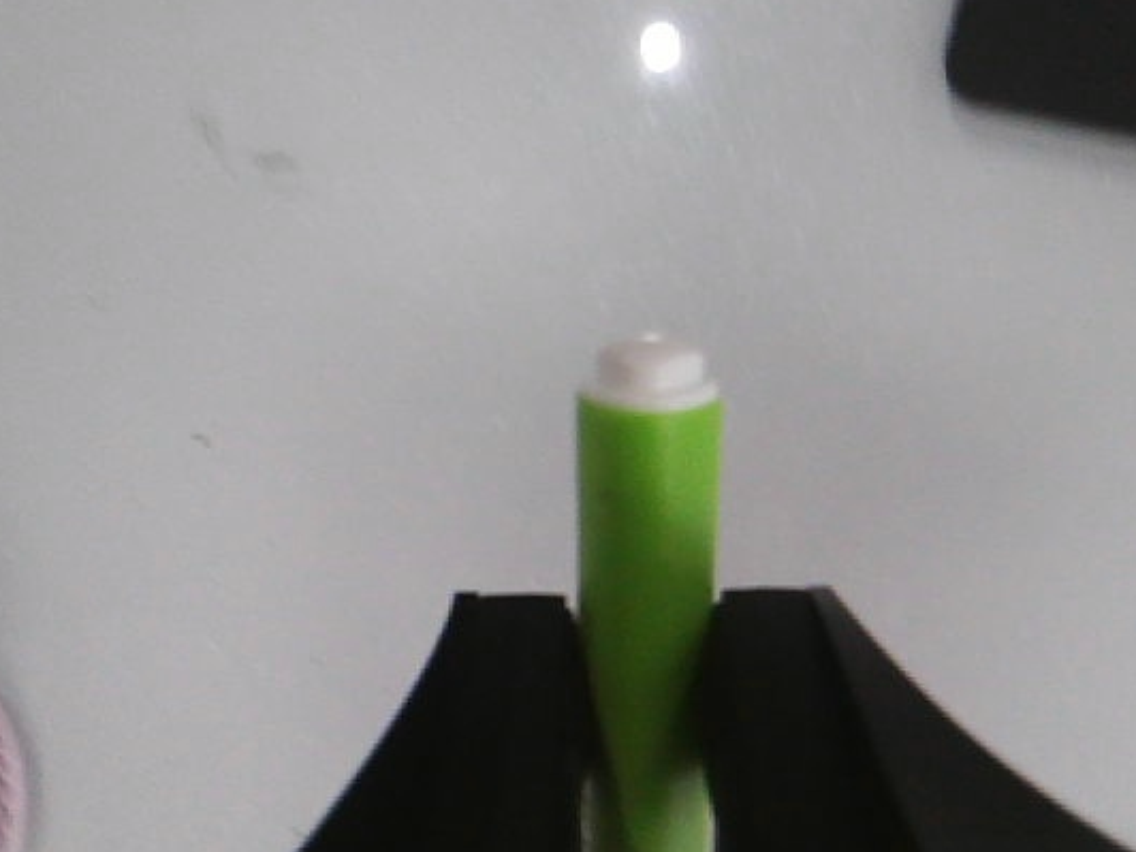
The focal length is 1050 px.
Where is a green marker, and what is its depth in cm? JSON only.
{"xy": [650, 408], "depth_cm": 10.2}
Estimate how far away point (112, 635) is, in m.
0.24
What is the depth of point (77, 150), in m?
0.26
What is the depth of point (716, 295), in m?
0.23
